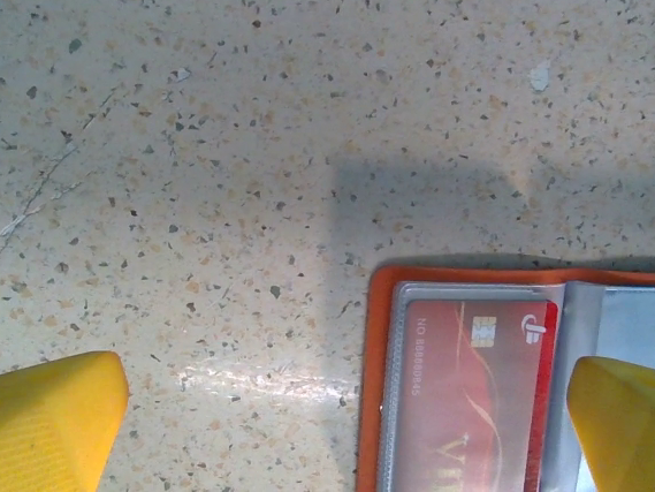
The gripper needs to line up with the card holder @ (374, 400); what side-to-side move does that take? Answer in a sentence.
Centering the tool tip on the card holder @ (374, 400) calls for a sideways translation of 1.0 centimeters right.
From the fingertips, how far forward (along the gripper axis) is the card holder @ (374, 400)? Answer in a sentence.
Counting only the direction the gripper points, the card holder @ (374, 400) is ahead of the jaw tips by 4.4 centimeters.
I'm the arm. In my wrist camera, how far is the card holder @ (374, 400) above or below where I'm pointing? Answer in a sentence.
Aligning the fingers with the card holder @ (374, 400), as seen in the wrist camera, takes a vertical move of 5.7 centimeters down.
